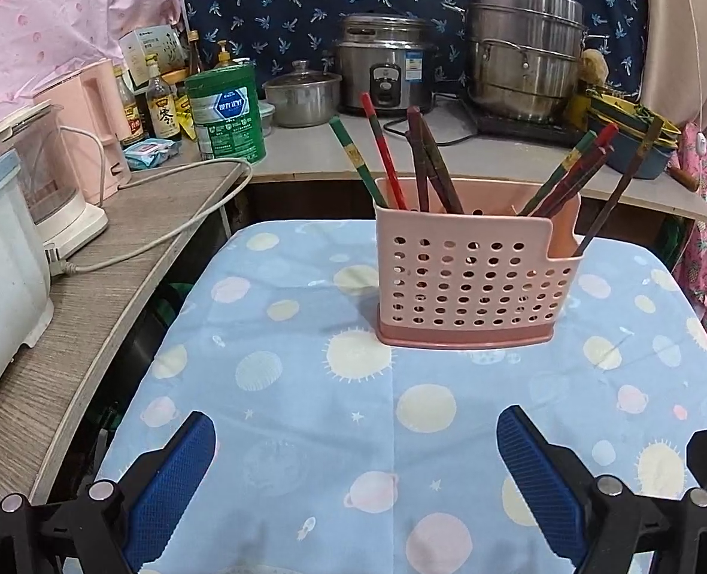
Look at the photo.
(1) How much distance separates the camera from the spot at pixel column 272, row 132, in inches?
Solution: 30.6 inches.
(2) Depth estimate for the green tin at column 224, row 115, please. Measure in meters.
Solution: 0.550 meters.
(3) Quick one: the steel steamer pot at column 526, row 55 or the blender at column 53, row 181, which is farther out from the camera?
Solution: The steel steamer pot.
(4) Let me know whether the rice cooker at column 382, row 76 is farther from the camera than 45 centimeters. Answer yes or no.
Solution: Yes.
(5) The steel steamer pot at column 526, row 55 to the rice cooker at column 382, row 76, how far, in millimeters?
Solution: 323 millimeters.
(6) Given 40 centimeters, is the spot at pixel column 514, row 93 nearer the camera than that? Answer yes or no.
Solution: No.
